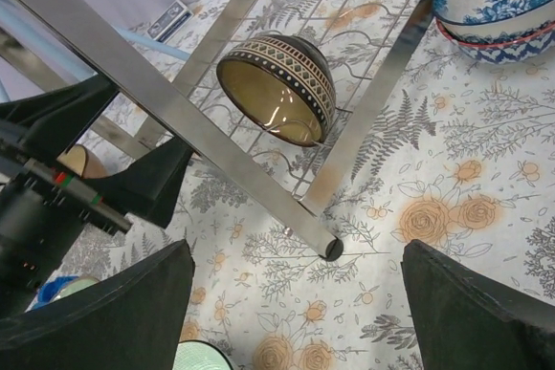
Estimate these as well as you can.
The side-to-side move that centers the gripper on the blue-and-white floral ceramic bowl at x=499, y=2 is 180 millimetres to the right.
Along the tool axis, the blue-and-white floral ceramic bowl at x=499, y=2 sits beyond the tool tip by 289 millimetres.
